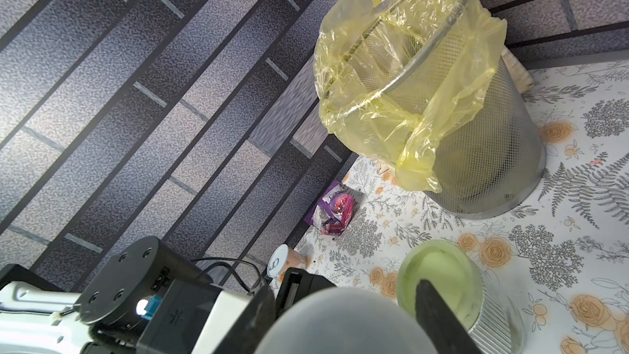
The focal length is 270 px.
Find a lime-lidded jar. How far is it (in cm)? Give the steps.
Pixel: (437, 261)
Edge pixels: (403, 261), (523, 337)
Size in the image = sqrt((523 - 403)^2 + (337 - 261)^2) = 142 px
Actual size: about 13.9 cm
Depth = focal length * actual size / size in the image = 270 * 13.9 / 142 = 26.4 cm
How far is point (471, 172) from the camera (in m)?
0.340
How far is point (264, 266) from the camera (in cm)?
75.8
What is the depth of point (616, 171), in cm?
32.2
